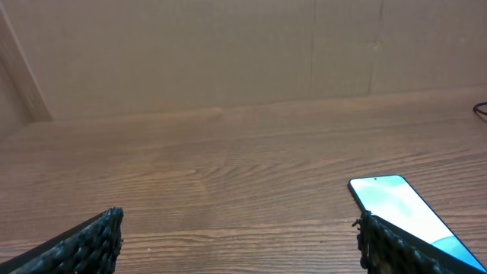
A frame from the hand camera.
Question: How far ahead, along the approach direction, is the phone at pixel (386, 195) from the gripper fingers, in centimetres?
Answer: 17.6

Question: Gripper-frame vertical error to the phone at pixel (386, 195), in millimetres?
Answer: down: 129

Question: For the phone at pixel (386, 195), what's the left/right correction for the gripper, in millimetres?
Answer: right: 180

